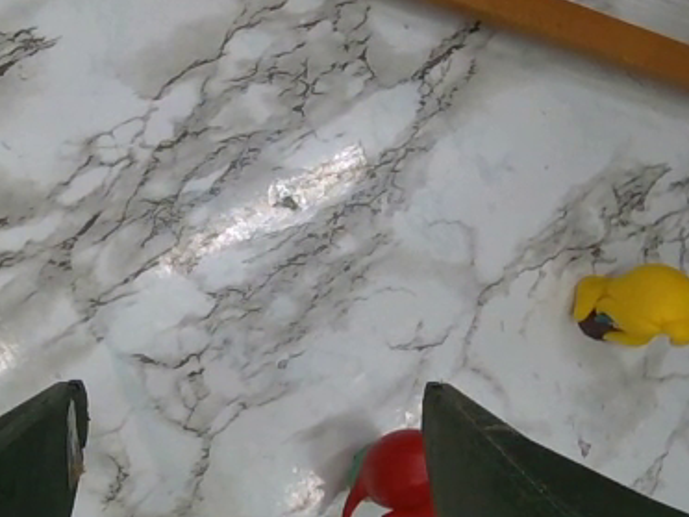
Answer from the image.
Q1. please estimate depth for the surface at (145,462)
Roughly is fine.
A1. 28 centimetres.

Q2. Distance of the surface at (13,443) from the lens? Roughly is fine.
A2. 11 centimetres.

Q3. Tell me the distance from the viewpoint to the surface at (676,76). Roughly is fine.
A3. 38 centimetres.

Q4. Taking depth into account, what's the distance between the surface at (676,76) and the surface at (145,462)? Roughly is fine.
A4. 31 centimetres.

